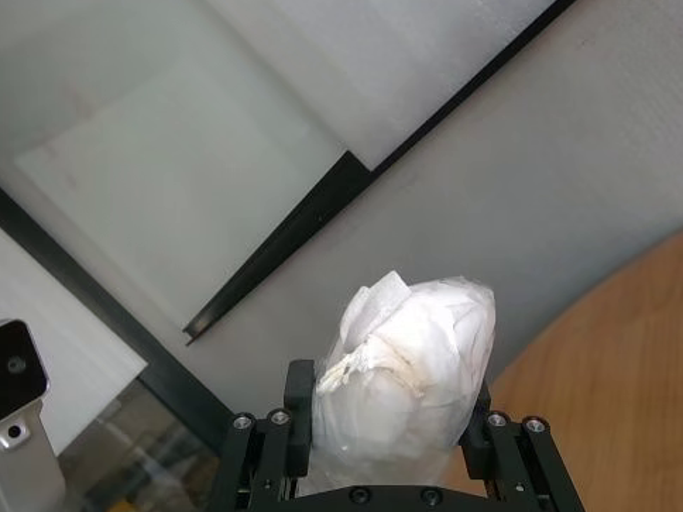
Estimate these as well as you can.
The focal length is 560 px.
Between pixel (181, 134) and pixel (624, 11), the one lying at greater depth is pixel (181, 134).
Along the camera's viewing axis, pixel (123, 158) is 1.284 meters out.
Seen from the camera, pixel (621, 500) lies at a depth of 0.357 meters.
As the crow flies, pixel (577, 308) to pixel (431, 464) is 0.490 meters.
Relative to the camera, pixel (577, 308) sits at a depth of 0.585 meters.
